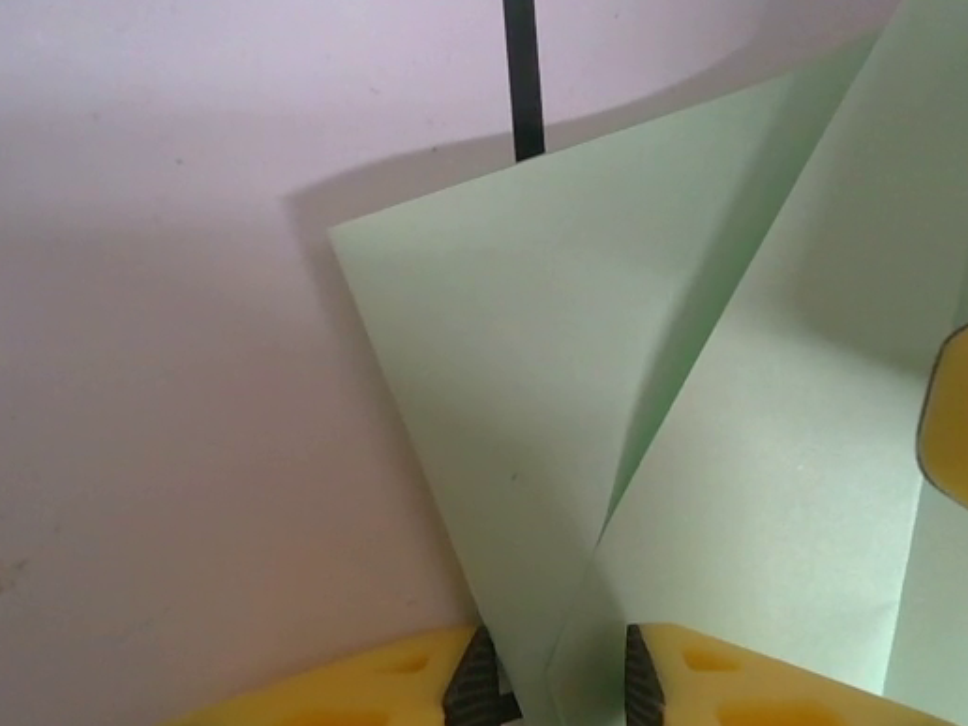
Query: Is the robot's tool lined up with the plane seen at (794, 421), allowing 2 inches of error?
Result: yes
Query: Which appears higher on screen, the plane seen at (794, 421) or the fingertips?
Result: the plane seen at (794, 421)
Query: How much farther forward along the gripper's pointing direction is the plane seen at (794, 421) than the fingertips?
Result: around 1.0 inches
